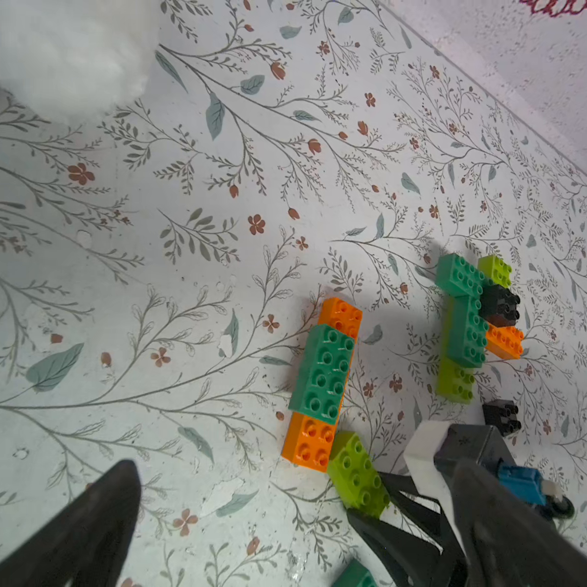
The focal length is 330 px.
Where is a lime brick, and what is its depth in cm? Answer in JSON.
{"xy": [357, 474], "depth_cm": 26.0}
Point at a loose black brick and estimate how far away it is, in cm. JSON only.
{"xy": [501, 413], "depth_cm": 37.3}
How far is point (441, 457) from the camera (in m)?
0.18
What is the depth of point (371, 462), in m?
0.27
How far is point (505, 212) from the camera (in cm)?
48.7
